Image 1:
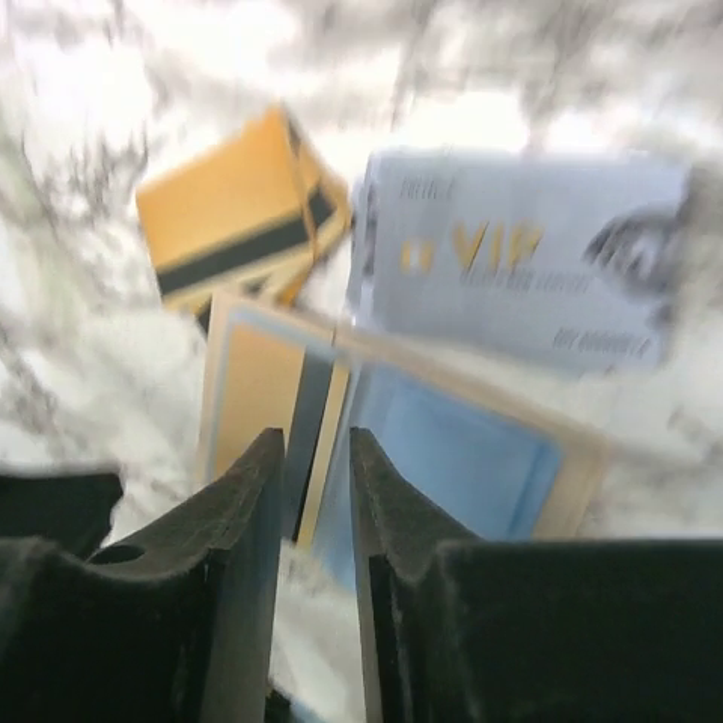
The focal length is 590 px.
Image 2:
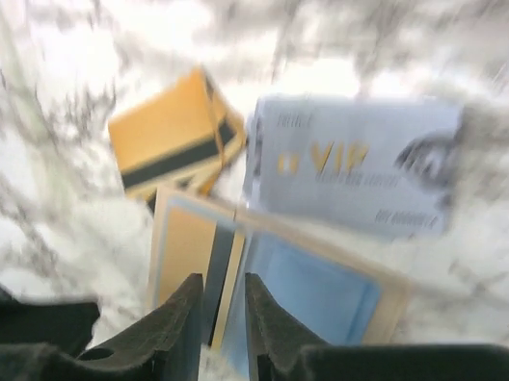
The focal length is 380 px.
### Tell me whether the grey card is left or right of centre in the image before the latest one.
right

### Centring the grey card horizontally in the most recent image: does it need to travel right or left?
left

